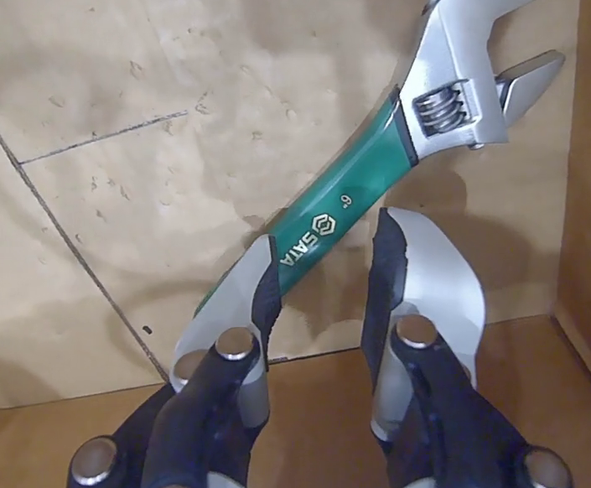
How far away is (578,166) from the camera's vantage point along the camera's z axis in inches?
4.64

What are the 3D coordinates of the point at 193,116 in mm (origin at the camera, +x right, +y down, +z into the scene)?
(-31, -38, 124)

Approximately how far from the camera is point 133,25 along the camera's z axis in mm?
111

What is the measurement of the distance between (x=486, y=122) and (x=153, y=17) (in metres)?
0.095

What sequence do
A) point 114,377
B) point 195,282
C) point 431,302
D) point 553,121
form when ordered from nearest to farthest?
point 431,302 → point 553,121 → point 195,282 → point 114,377

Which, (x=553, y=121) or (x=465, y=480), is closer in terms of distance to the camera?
(x=465, y=480)

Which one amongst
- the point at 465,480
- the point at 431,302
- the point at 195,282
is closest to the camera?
the point at 465,480

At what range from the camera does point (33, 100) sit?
125mm

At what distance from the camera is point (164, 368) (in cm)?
18.7

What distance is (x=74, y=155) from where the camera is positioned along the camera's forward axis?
13.4 cm

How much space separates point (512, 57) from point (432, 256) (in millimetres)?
63

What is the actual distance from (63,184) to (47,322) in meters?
0.067

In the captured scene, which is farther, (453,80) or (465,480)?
(453,80)

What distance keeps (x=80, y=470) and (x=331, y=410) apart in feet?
0.335

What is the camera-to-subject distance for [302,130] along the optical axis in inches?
4.85

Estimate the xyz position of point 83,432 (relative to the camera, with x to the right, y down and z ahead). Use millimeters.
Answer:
(-91, 80, 176)

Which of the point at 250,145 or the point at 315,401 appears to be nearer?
the point at 250,145

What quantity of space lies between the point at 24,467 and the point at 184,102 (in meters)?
0.161

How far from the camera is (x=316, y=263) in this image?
0.141 meters

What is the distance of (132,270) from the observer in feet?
0.517

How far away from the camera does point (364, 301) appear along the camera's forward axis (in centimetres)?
16.0

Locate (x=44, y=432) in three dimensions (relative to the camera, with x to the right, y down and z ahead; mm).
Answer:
(-111, 83, 181)

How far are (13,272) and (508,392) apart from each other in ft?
0.623
